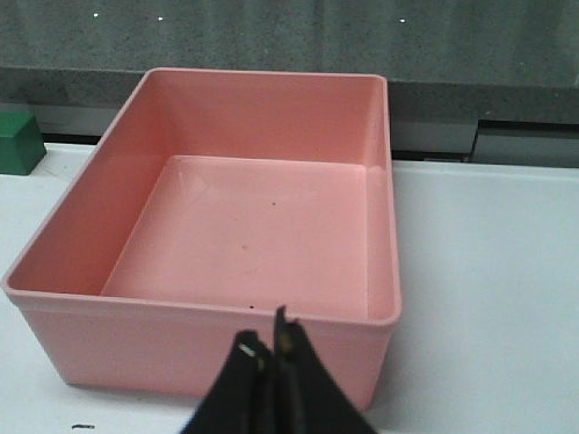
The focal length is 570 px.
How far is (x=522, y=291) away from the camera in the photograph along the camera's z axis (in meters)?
0.48

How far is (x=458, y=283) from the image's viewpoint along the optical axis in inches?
19.15

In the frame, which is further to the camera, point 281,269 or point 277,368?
point 281,269

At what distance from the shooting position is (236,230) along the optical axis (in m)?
0.53

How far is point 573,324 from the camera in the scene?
0.45 m

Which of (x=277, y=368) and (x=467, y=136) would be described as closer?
(x=277, y=368)

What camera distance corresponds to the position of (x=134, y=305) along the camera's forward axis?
0.33m

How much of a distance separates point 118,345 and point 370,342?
158 mm

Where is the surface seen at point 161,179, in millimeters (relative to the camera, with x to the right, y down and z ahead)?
(-134, -40, 593)

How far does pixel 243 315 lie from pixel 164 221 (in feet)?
0.79

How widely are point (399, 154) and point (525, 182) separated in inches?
5.12

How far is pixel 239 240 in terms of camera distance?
0.52 m

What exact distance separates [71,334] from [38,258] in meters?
0.06

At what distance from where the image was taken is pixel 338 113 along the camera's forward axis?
1.905 feet

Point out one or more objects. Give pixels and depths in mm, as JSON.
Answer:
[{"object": "green cube", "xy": [11, 143], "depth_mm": 579}]

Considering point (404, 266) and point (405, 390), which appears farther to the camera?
point (404, 266)

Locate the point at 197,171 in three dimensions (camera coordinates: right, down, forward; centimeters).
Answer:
(-9.8, -4.9, 60.7)

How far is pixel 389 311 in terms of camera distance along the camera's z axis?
34.2cm
